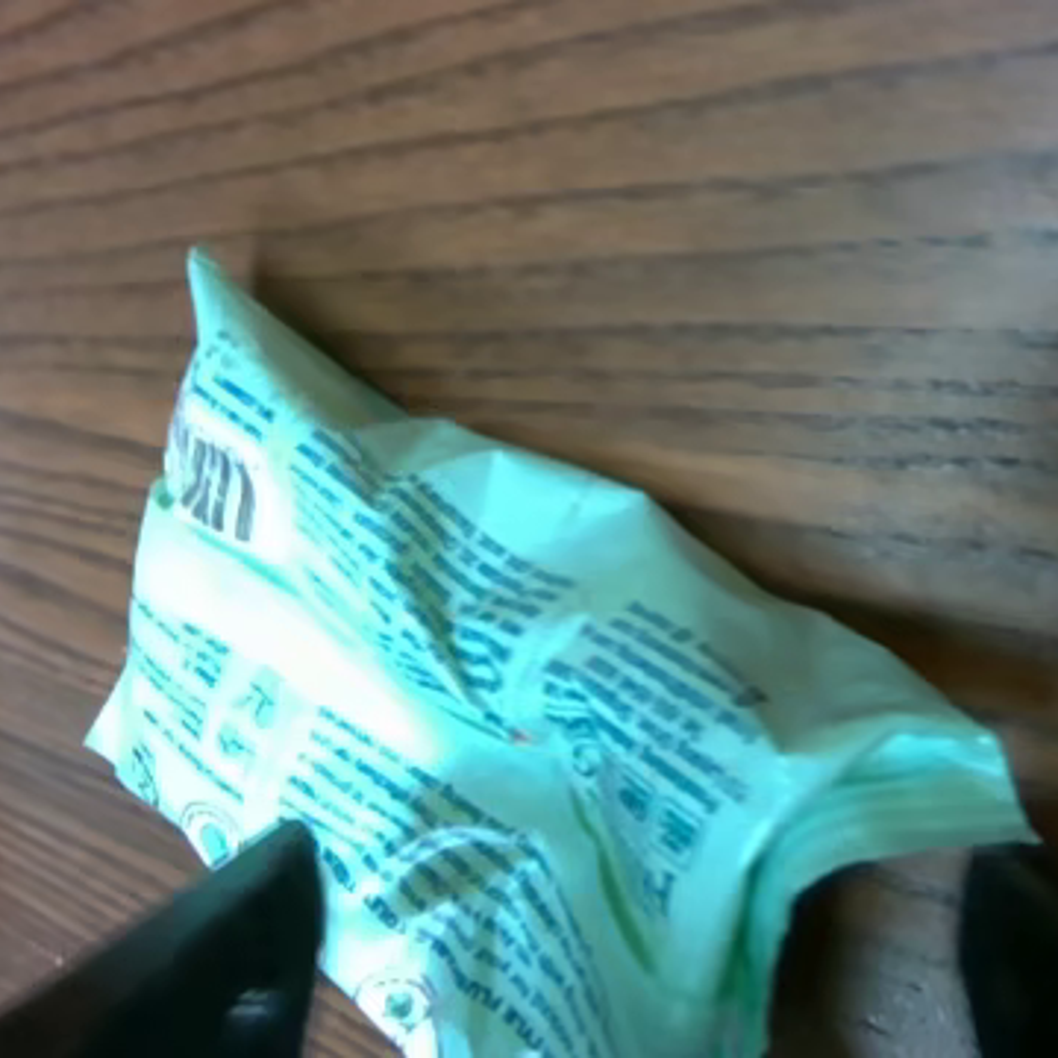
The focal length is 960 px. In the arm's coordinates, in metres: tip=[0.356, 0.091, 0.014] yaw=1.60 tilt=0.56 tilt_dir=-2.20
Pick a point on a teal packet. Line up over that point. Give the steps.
Teal packet: pixel (589, 745)
Going straight down, the gripper lands at: (636, 872)
Gap right in the picture ≈ -0.007 m
Gap up in the picture ≈ 0.011 m
Picture right, in the arm's axes = (cos(yaw), sin(yaw)) = (cos(1.60), sin(1.60)) = (-0.029, 1.000)
Picture up, in the arm's axes = (-sin(yaw), cos(yaw)) = (-1.000, -0.029)
Move = gap right × picture right + gap up × picture up = -0.007 × (-0.029, 1.000) + 0.011 × (-1.000, -0.029) = (-0.011, -0.007) m
Goal = tip + move = (0.356, 0.091) + (-0.011, -0.007) = (0.345, 0.084) m
Length of the move = √((-0.011)² + (-0.007)²) = 0.013 m
Lined up to begin with (within 0.02 m)? 0.013 < 0.02, so yes
